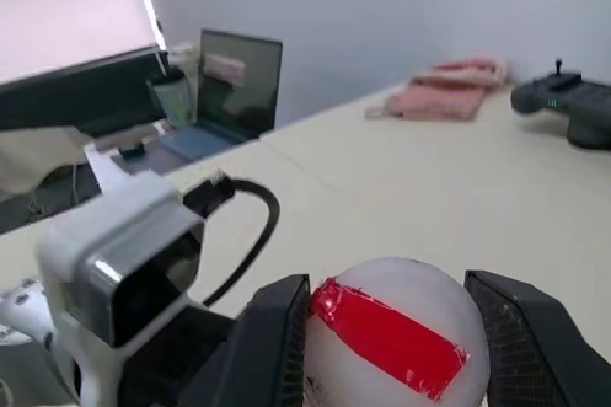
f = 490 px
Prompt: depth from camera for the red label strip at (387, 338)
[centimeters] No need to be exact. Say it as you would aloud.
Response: Eight centimetres.

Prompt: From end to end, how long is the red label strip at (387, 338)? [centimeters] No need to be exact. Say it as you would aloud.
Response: Three centimetres.

